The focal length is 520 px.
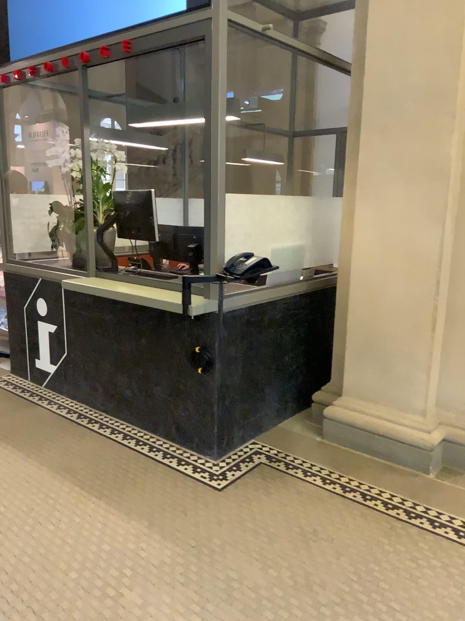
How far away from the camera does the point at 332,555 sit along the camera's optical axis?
2301 millimetres

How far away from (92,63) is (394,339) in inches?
102

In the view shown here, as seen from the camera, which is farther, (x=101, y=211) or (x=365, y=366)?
(x=101, y=211)

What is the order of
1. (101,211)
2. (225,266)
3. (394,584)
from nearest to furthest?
(394,584) → (225,266) → (101,211)

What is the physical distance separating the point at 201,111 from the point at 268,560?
2579 mm

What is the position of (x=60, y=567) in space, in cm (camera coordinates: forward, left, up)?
(220, 74, -110)

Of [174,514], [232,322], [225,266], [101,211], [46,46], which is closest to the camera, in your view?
[174,514]

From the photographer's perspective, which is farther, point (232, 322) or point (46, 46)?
point (46, 46)

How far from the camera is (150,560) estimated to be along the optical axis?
2.25 meters

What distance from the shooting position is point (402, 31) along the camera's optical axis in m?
2.84

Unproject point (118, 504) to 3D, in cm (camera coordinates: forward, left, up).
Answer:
(266, 59, -101)

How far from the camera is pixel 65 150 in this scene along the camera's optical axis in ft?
13.0

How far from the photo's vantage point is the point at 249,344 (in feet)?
10.7

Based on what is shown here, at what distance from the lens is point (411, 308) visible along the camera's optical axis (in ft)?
9.90

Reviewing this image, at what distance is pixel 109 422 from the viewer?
3588mm

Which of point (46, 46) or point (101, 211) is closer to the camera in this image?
point (46, 46)

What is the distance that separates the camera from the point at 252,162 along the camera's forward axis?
11.9 ft

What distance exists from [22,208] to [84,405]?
5.93ft

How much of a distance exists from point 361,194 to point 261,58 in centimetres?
122

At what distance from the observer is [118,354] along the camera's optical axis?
11.8ft

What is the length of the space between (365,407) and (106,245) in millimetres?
2357

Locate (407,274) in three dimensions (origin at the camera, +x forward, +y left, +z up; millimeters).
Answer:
(3000, -1008, 201)

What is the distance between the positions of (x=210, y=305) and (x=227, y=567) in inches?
52.2
